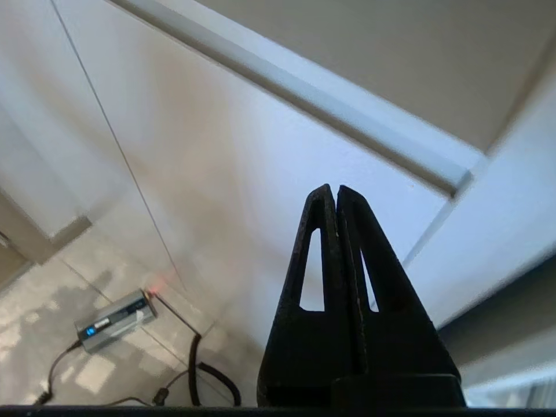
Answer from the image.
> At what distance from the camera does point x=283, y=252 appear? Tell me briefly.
It's roughly 23.2 in from the lens.
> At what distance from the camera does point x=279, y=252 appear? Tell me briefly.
It's roughly 23.4 in from the lens.
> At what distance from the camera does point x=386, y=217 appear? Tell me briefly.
It's roughly 15.7 in from the lens.
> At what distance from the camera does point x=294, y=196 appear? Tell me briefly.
It's roughly 18.4 in from the lens.
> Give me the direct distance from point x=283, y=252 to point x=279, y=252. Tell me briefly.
Straight line: 0.4 in.
